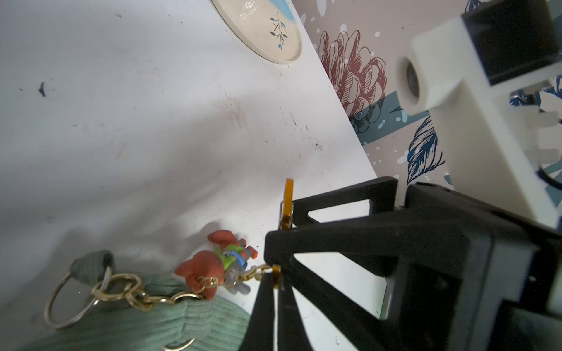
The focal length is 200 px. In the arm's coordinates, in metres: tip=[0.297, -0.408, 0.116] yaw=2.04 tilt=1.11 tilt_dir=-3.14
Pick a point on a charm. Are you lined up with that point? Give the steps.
Charm: pixel (215, 268)
Spot straight below the gripper: (221, 281)
Offset right in the image ≈ -0.005 m
Offset up in the image ≈ 0.007 m
Image right, in the arm's axes = (cos(yaw), sin(yaw)) = (cos(2.04), sin(2.04)) = (-0.452, 0.892)
Image up, in the arm's axes = (-sin(yaw), cos(yaw)) = (-0.892, -0.452)
Move = offset right × image right + offset up × image up = -0.005 × (-0.452, 0.892) + 0.007 × (-0.892, -0.452) = (-0.004, -0.008) m
Target = tip + move = (0.297, -0.408) + (-0.004, -0.008) = (0.293, -0.416) m
Distance to move = √((-0.004)² + (-0.008)²) = 0.009 m
Lined up (within 0.02 m)? 0.009 < 0.02, so yes
